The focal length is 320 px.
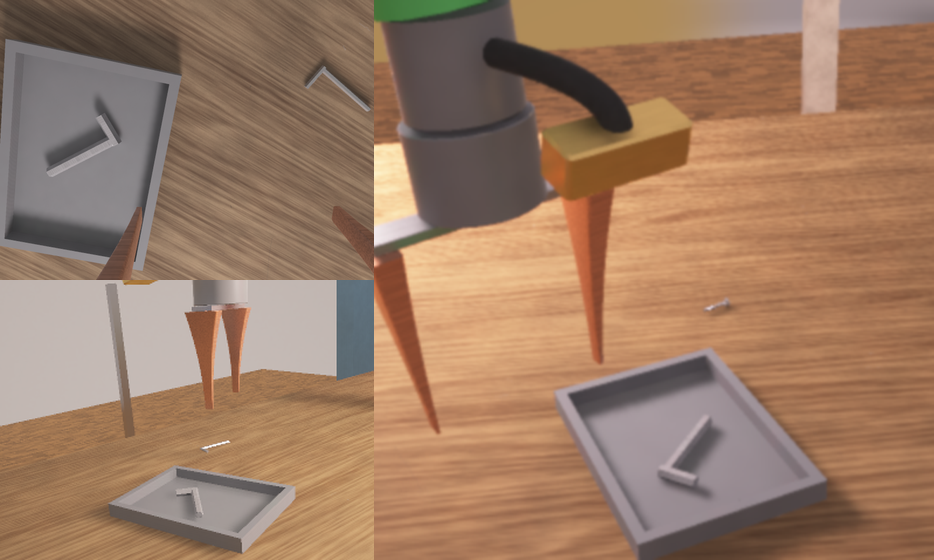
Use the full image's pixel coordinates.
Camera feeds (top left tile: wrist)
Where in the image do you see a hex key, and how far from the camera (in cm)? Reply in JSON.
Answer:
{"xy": [339, 84], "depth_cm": 24.5}

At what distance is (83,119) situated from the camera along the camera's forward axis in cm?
25.3

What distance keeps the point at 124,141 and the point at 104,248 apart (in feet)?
0.329

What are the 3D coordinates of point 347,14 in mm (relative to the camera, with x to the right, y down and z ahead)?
(117, -92, 235)

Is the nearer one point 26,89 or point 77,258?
point 26,89

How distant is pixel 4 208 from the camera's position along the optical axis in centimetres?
26.1

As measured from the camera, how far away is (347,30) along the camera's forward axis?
238 millimetres

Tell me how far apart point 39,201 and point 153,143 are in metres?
0.111

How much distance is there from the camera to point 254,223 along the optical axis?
28.1 centimetres

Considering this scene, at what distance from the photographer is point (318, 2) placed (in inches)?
9.16

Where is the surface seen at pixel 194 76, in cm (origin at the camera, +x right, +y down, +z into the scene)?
(0.5, -4.9, 24.7)

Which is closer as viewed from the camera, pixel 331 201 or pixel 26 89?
pixel 26 89

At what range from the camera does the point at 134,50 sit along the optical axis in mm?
242

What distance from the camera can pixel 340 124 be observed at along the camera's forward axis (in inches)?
10.12

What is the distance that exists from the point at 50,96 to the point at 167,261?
17.4 cm

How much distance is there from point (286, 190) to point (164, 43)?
158 mm

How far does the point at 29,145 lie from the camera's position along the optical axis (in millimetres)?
259

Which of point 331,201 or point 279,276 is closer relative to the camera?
point 331,201

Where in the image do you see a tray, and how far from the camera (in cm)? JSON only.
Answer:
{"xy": [68, 126], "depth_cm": 25.5}
